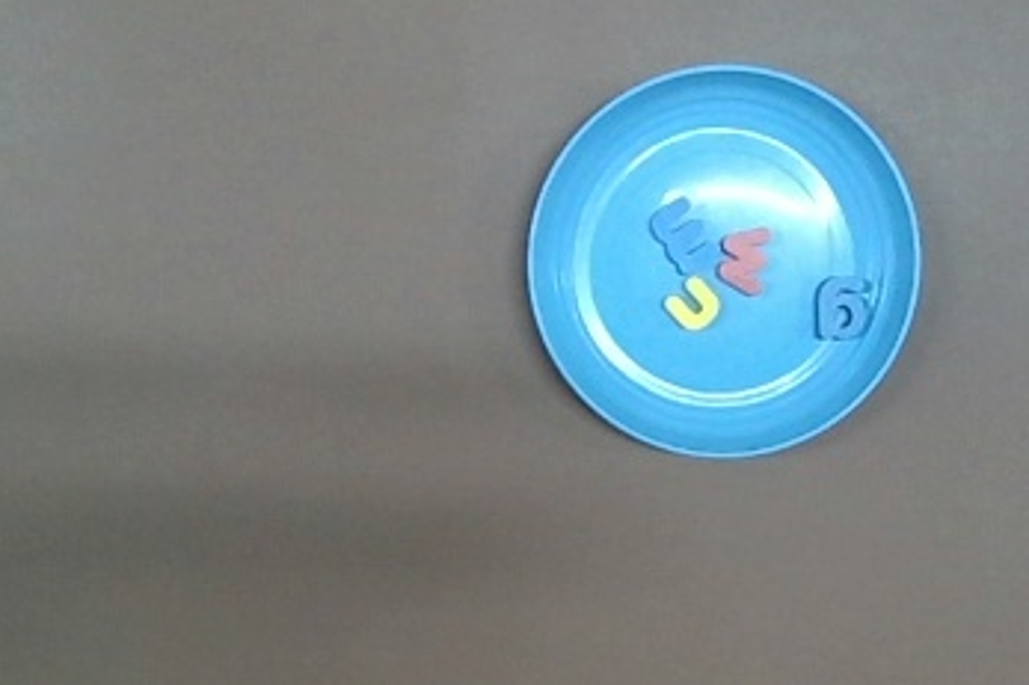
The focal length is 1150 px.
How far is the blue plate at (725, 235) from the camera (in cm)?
57.6
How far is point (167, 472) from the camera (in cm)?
61.2
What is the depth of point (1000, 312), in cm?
60.0
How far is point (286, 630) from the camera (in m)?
0.622
